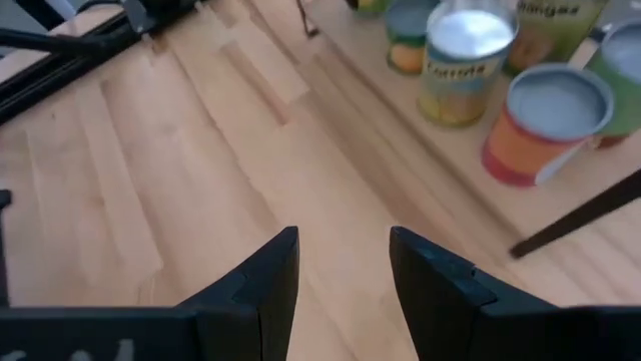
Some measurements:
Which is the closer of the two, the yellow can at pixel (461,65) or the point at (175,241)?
the yellow can at pixel (461,65)
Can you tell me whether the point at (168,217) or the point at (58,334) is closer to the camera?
the point at (58,334)
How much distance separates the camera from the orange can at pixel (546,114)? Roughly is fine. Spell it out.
twenty-four centimetres
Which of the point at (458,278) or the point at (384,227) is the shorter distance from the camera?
the point at (458,278)
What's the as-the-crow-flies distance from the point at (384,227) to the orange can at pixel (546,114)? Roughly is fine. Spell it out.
eighteen centimetres
